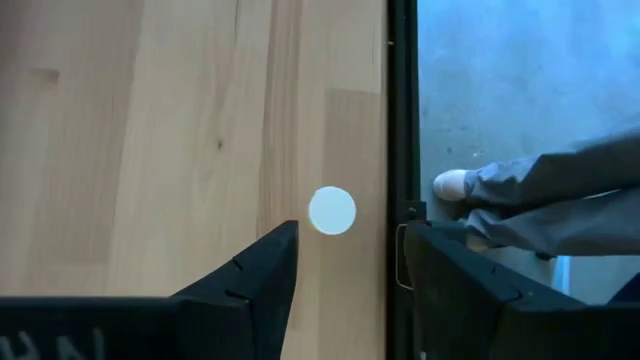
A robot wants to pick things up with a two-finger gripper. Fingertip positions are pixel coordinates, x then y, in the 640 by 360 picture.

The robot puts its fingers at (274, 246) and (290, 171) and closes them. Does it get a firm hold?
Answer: No

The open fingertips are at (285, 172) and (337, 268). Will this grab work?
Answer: Yes

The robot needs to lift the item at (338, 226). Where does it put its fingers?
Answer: [[310, 179], [335, 249]]

